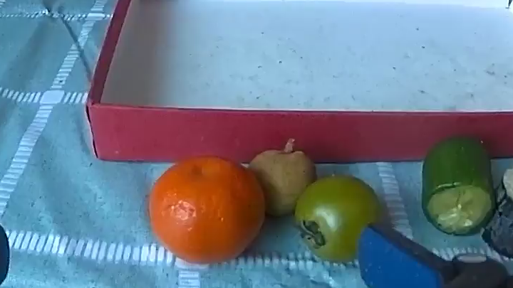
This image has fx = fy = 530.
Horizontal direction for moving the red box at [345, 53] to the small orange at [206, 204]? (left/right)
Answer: left
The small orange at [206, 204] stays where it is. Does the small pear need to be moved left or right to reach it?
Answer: left
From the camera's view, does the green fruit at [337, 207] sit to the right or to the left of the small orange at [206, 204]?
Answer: right
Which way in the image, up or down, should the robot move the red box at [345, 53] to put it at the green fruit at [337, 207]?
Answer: down
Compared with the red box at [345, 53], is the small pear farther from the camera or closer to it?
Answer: closer
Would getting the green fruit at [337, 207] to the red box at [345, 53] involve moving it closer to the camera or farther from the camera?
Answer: farther
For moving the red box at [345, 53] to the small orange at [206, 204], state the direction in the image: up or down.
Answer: down
